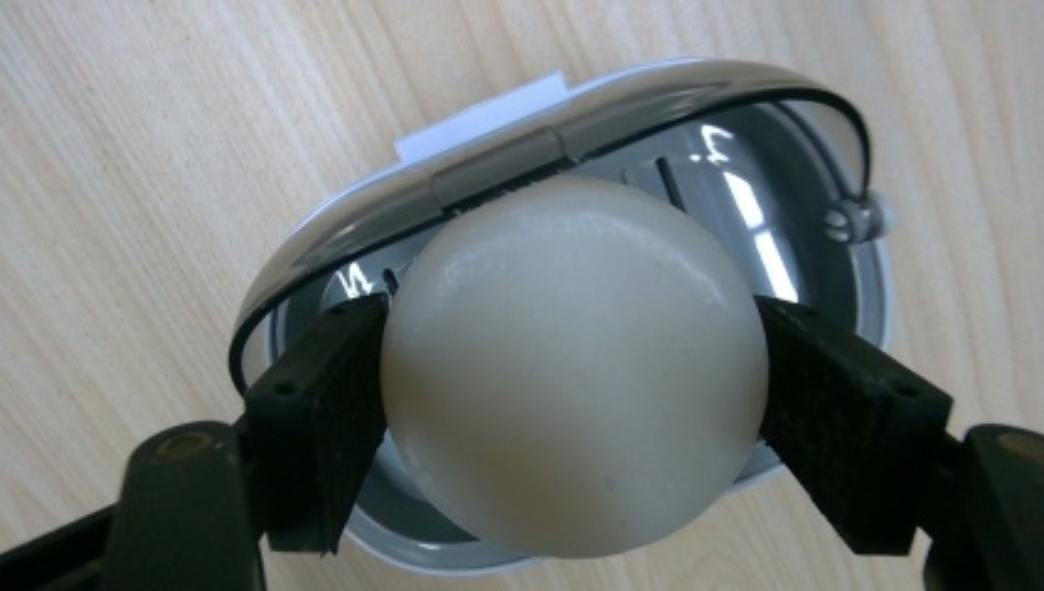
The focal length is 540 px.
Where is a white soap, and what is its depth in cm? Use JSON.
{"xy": [574, 370], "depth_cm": 7.5}
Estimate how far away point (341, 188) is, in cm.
14.5
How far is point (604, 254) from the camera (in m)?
0.07
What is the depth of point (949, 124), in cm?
14.7
